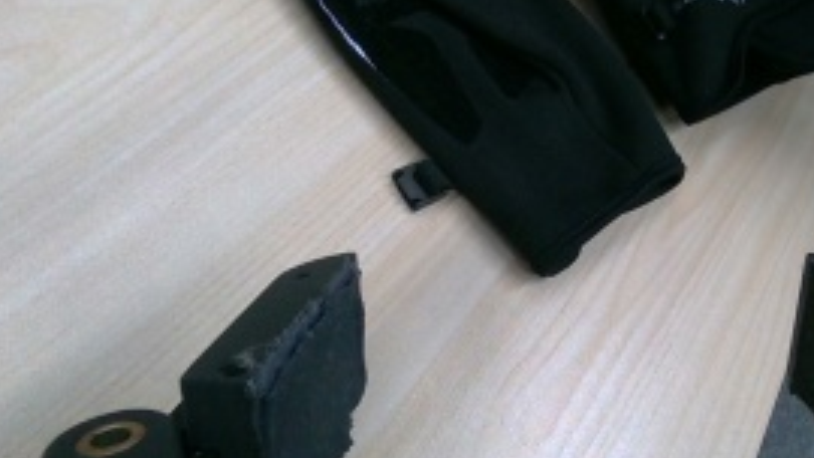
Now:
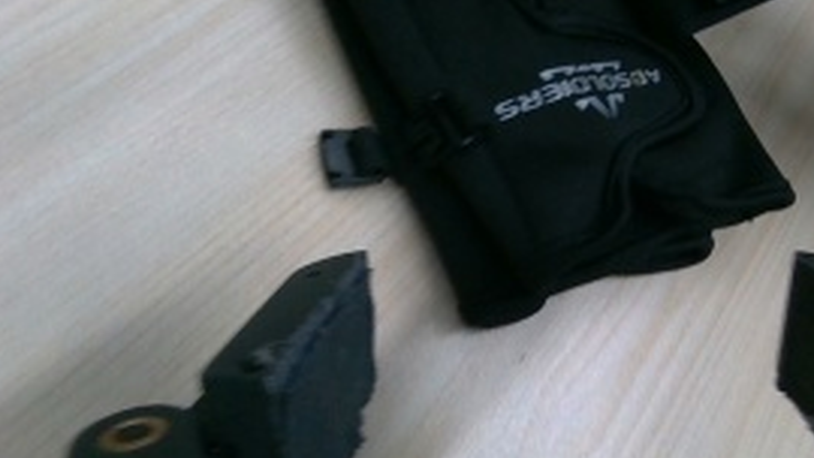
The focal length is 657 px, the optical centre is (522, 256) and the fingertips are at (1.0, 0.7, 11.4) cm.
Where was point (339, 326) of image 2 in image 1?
[326, 329]
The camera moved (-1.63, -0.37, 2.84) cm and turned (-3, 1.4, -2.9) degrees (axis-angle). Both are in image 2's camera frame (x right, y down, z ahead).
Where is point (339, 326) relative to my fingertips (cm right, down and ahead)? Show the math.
Same point in image 1: (326, 329)
Lens distortion: small
With the camera's turn undone = (326, 329) rotated by (3, -1.4, 2.9) degrees = (307, 284)
Shift in y = 284 − 326 = -42 px
Pixels from centre = 284 − 256 = 28 px
Depth = (focal length × move down − pixels from centre × move ahead) ÷ shift = (657 × (-0.37) − 28 × 2.84) ÷ (-42) = (-243.09 − 79.52) ÷ (-42) = -322.61 ÷ (-42) = 7.7 cm
Right of the camera = (x − centre x) × depth ÷ focal length = (339 − 522) × 7.7 ÷ 657 = -2.1 cm
Down from the camera = (y − centre y) × depth ÷ focal length = (326 − 256) × 7.7 ÷ 657 = 0.8 cm
Offset = (right, down, depth) − fingertips = (-2.1, 0.8, 7.7) − (1.0, 0.7, 11.4) = (-3.1, 0.1, -3.7) cm
Is that point where the fingertips would close? maybe
